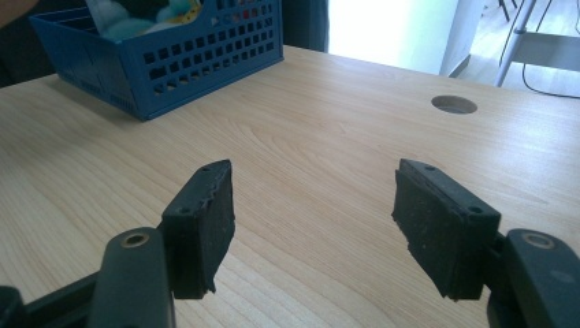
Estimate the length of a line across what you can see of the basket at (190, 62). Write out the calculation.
Real span ≈ 34.9 cm
Opposite edges: (53, 66), (284, 55)
Span in pixels = sqrt((284 - 53)^2 + (66 - 55)^2) = 231 px
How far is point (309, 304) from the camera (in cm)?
16.7
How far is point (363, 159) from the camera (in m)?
0.27
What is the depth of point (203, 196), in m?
0.08
